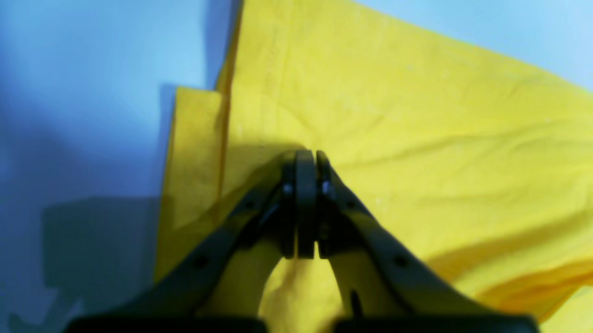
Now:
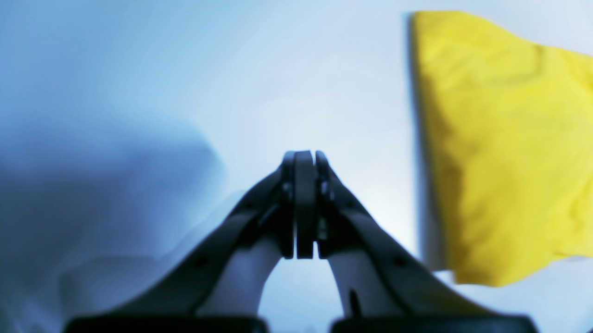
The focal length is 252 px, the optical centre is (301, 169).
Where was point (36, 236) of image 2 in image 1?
out of view
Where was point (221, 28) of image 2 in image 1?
out of view
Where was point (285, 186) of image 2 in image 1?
on the gripper
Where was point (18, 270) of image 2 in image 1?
out of view
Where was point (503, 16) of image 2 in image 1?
out of view
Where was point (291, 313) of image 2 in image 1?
out of view
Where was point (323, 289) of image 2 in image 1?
out of view
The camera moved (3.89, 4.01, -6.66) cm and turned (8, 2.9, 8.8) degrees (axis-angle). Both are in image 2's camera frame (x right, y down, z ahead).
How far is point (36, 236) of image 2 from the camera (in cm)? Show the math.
Same point in image 1: out of view, so can't triangulate
Estimated depth: about 14.4 cm
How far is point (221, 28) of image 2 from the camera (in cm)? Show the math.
Same point in image 1: out of view, so can't triangulate
Estimated depth: about 16.9 cm
